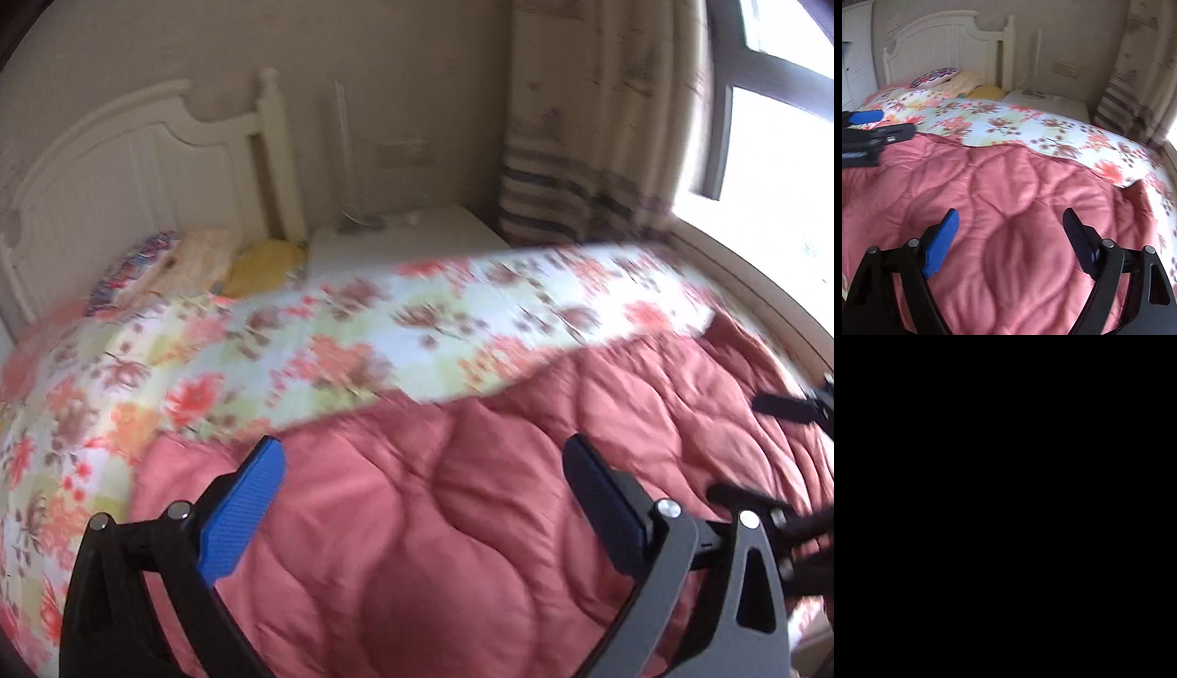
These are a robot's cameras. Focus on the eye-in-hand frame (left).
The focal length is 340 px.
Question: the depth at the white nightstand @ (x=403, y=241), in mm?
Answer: 891 mm.

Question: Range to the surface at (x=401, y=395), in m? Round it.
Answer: 0.28 m.

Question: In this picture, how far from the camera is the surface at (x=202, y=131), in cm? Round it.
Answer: 72 cm.

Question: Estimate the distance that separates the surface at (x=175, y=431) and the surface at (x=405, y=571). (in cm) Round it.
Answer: 27 cm.

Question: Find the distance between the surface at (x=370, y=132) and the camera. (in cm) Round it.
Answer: 89 cm.

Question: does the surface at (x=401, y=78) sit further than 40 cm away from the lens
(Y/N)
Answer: Y.

